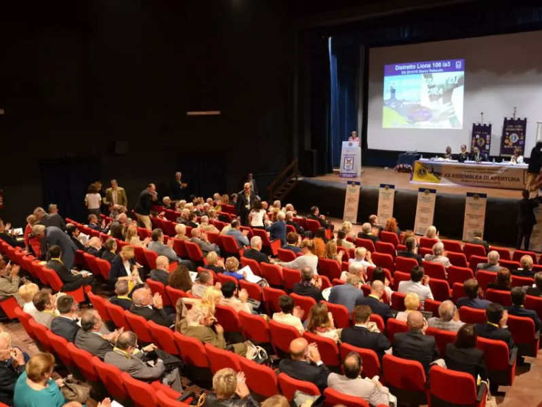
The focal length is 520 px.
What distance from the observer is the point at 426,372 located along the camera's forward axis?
4689 millimetres

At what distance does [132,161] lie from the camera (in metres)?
14.8

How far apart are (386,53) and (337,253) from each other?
11876mm

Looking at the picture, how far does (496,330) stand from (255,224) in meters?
6.44

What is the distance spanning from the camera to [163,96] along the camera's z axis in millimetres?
15192

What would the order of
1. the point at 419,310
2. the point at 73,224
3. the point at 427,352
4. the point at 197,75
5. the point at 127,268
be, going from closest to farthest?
the point at 427,352
the point at 419,310
the point at 127,268
the point at 73,224
the point at 197,75

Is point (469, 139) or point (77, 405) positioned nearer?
point (77, 405)

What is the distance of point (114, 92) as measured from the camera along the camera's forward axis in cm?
1429

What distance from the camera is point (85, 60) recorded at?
1361 cm

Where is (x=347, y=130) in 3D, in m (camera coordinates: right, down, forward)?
(2.86, -2.73, 19.36)

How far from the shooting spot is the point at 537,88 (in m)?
15.1

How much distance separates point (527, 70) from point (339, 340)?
1348cm

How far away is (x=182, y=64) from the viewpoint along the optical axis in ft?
50.3

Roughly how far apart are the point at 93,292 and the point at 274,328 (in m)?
4.01

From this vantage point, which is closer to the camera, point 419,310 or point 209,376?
point 209,376

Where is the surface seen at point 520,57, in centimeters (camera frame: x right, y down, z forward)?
(747, -435, 1533)

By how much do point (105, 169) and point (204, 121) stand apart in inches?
137

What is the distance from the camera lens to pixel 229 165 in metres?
16.8

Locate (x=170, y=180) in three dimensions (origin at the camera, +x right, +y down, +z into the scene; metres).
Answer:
(-3.01, -0.68, 15.62)

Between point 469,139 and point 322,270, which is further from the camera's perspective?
point 469,139

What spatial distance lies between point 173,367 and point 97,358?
0.73 meters

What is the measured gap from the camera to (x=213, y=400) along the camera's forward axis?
3534mm

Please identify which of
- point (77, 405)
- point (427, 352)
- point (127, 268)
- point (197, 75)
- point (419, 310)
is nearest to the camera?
point (77, 405)
